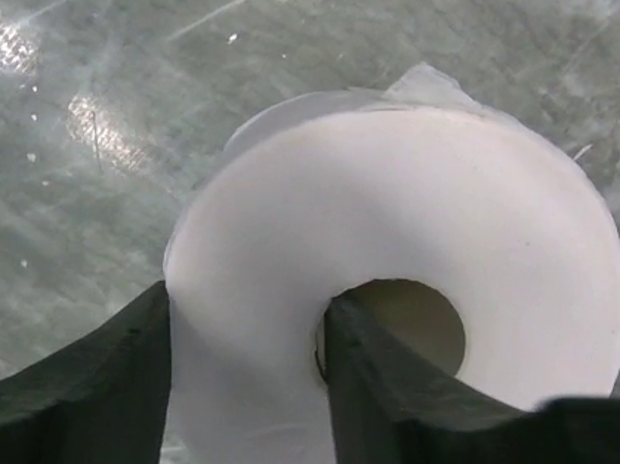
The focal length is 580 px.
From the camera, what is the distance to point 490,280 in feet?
0.433

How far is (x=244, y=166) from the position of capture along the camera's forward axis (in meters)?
0.122

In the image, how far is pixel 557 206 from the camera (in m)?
0.127

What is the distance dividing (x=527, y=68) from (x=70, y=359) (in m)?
0.195

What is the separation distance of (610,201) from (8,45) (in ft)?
0.789

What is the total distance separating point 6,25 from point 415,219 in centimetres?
17.0

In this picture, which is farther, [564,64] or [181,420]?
[564,64]

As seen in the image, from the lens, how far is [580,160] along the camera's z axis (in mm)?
234

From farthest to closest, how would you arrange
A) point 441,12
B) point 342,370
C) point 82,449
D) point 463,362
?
point 441,12 > point 463,362 > point 342,370 > point 82,449

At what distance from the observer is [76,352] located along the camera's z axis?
0.312 ft

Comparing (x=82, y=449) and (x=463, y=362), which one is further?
(x=463, y=362)

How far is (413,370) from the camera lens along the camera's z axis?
9.1 centimetres

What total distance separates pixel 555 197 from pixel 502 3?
118 millimetres

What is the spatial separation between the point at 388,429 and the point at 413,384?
0.056 feet

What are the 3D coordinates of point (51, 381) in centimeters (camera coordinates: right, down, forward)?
(-3.8, 2.2, 8.2)

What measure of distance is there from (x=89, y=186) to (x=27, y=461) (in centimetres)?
17.7

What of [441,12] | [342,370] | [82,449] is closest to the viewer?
[82,449]

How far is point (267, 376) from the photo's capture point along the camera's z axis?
136 mm

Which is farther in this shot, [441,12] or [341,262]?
[441,12]

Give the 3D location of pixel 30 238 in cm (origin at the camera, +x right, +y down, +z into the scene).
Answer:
(-11.3, 0.3, 22.7)

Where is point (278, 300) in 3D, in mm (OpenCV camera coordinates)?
(-7, 15, 131)

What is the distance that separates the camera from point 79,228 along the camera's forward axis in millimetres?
227

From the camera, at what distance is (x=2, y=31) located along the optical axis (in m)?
0.204
